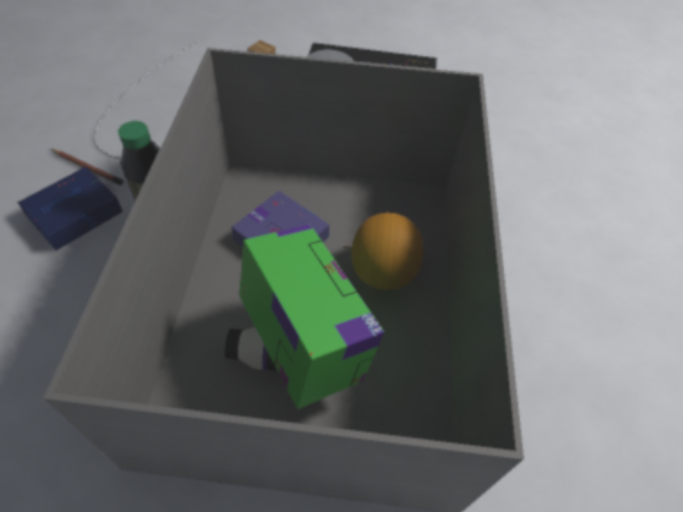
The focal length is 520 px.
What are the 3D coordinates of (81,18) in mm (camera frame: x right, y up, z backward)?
(-458, 419, -897)

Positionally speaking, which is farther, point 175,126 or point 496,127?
point 496,127

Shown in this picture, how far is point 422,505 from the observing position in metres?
0.44

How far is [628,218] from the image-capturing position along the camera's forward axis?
2.198ft

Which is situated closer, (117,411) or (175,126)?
(117,411)

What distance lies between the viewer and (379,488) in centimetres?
40.9

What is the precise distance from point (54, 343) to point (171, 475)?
193mm

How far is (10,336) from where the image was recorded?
530mm

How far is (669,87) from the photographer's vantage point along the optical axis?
2.781 ft

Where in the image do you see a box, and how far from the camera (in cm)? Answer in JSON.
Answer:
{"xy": [71, 208], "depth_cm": 60.1}

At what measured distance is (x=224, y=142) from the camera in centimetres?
65.6

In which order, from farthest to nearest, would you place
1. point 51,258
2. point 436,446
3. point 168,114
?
1. point 168,114
2. point 51,258
3. point 436,446

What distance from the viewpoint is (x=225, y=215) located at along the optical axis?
63.7 centimetres

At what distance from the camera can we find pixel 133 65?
2.690ft

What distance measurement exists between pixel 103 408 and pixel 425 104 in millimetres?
449

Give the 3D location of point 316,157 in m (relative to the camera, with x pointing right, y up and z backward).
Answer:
(-0.032, 0.127, -0.669)

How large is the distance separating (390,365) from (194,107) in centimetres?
33.3

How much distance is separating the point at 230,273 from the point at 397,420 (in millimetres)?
244
